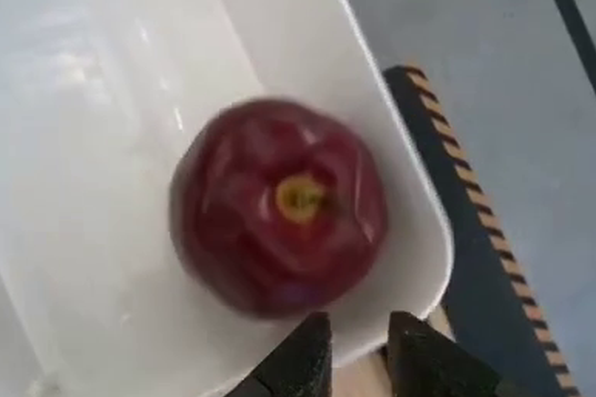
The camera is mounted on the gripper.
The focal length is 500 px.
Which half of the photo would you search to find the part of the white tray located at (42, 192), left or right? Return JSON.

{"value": "left"}

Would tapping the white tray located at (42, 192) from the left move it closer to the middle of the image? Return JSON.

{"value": "yes"}

